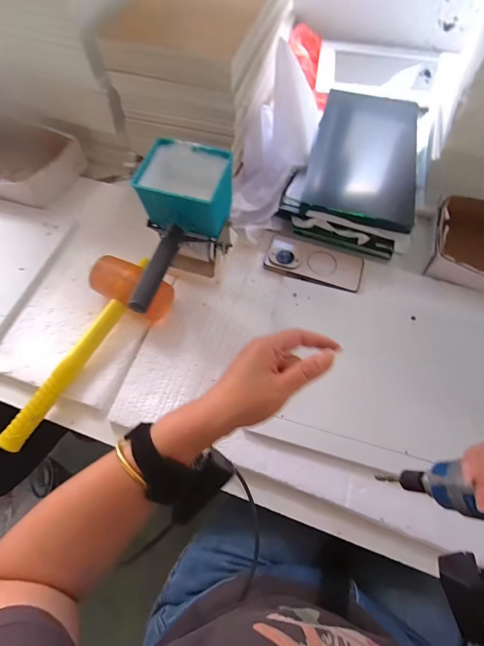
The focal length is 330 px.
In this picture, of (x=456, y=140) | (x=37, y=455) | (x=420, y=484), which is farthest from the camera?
(x=456, y=140)

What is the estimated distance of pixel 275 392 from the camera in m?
0.281

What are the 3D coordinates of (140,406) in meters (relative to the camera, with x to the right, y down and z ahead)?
(-0.142, 0.117, 0.466)

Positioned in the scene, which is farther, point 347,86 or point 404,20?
point 404,20

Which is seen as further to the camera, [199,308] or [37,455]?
[37,455]

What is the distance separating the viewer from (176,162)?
49.2cm

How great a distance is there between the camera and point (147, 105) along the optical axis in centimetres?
56.9

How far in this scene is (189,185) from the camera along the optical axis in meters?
0.510

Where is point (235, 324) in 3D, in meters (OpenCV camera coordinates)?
(-0.011, 0.003, 0.532)

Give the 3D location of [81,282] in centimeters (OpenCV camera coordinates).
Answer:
(-27.2, -6.9, 56.4)

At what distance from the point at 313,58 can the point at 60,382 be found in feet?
3.433

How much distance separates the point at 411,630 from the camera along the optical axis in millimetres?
407

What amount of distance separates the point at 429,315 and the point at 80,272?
58.3cm

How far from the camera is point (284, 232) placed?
2.098ft

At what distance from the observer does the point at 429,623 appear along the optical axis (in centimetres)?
40.6

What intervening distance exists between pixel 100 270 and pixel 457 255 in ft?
2.428

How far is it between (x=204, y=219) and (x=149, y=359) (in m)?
0.219

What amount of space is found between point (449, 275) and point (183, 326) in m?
0.456

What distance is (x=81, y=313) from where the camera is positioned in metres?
0.534

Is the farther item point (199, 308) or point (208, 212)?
point (199, 308)

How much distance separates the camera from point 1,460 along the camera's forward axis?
0.628 meters

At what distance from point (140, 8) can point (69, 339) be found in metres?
0.539

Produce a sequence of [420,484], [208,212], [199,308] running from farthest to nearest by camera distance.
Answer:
[199,308] > [208,212] > [420,484]
